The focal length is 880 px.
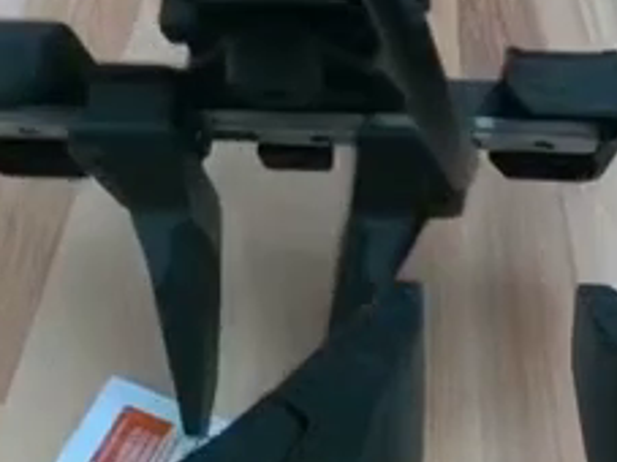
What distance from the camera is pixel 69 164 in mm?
248

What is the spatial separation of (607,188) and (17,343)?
0.639 ft

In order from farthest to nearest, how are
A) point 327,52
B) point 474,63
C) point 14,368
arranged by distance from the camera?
point 474,63, point 14,368, point 327,52

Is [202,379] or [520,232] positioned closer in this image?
[202,379]

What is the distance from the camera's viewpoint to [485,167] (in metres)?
0.302

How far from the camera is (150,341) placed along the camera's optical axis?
0.881ft

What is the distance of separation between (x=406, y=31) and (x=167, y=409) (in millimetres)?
144

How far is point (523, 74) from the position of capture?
20.8 cm

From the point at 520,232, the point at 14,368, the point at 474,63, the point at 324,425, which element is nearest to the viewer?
the point at 324,425

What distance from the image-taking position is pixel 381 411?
0.072 meters

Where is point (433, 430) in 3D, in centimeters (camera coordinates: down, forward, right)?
(5.5, 24.5, 3.5)

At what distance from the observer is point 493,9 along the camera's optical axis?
361 millimetres

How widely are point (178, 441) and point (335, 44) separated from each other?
115mm

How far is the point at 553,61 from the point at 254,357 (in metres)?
0.121

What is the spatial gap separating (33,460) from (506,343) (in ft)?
0.440

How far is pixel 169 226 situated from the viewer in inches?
9.43

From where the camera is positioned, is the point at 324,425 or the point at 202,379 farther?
the point at 202,379

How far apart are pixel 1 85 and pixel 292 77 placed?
0.230 feet

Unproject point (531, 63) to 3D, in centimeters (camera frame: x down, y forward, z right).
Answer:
(-4.1, 20.9, 5.5)

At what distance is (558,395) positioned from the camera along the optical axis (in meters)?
0.249

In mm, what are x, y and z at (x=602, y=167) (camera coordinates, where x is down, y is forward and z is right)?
(-17, 231, 80)

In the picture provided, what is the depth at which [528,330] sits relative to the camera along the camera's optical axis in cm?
26.3

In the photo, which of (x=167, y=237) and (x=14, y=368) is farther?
(x=14, y=368)
